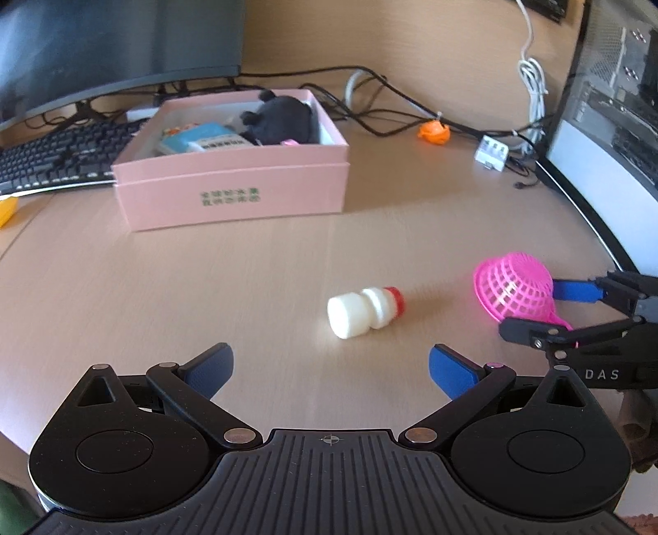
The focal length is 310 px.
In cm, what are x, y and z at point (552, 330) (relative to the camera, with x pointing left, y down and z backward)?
(-13.8, 3.5, -15.3)

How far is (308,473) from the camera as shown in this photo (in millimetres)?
49

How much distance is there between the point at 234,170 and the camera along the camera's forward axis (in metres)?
0.221

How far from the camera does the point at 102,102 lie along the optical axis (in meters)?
0.410

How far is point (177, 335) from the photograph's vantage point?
0.177m

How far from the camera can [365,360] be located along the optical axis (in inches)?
7.15

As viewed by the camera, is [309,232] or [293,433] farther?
[309,232]

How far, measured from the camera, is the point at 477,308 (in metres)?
0.218

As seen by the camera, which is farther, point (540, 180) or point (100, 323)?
point (540, 180)

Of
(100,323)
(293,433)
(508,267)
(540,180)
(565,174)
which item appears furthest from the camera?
(540,180)

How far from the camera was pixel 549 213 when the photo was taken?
0.349 m

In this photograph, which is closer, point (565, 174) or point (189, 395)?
point (189, 395)

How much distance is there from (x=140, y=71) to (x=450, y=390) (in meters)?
0.501

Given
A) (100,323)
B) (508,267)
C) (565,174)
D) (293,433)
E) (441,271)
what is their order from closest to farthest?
(293,433), (100,323), (508,267), (441,271), (565,174)

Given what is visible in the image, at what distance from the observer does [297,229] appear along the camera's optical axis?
0.845ft

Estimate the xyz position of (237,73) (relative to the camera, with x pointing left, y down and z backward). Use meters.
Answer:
(0.120, -0.257, -0.325)

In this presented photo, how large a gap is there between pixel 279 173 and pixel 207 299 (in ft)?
0.364

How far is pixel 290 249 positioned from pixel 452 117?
428mm

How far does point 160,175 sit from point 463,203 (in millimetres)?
307

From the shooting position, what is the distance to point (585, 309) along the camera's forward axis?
230 mm

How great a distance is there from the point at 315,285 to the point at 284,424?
10.0 centimetres

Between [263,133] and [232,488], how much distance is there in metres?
0.313

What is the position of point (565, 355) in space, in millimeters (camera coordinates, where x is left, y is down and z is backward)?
(-136, 47, -135)
